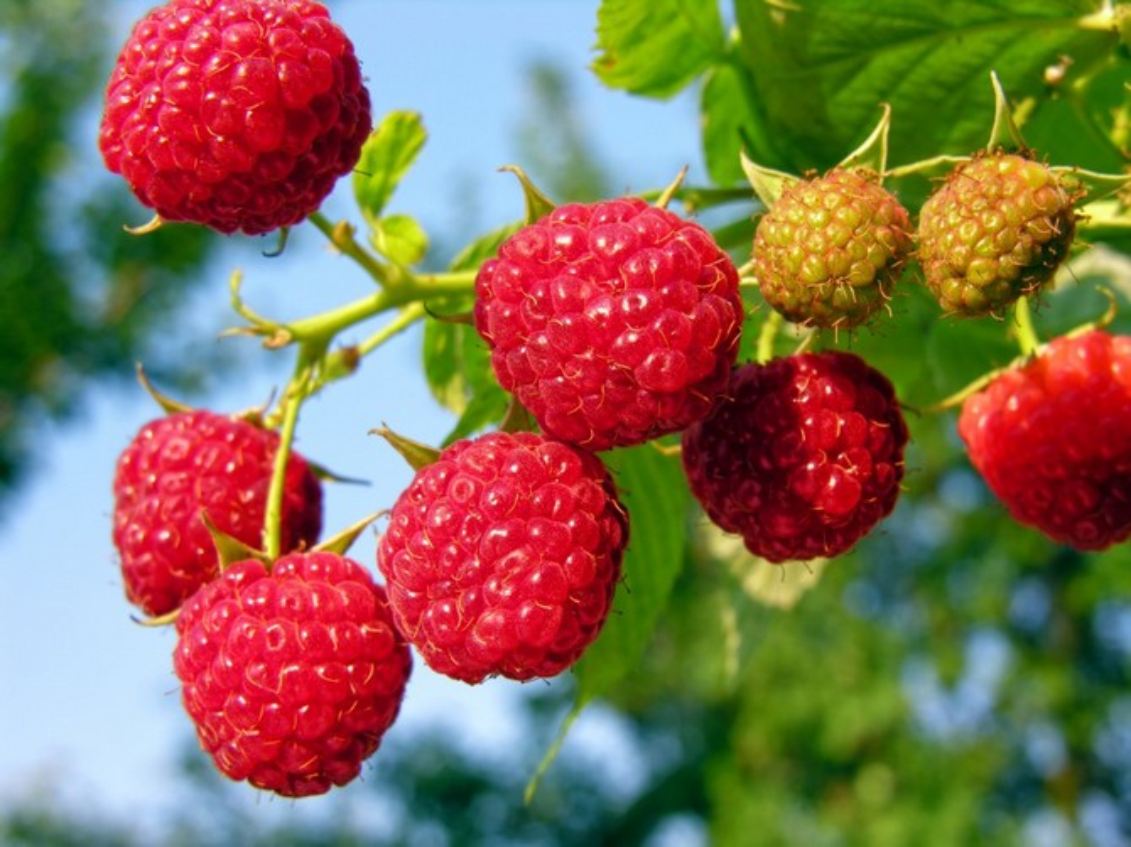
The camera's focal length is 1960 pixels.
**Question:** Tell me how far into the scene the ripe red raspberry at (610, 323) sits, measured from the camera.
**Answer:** 14.0 cm or so.

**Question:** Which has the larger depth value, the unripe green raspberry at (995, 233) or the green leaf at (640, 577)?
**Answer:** That's the green leaf.

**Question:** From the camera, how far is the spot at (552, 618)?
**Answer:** It's 13.9 cm away.

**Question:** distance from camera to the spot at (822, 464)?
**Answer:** 14.9 cm from the camera.

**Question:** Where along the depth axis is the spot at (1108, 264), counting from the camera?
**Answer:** I'd say 20.2 cm.

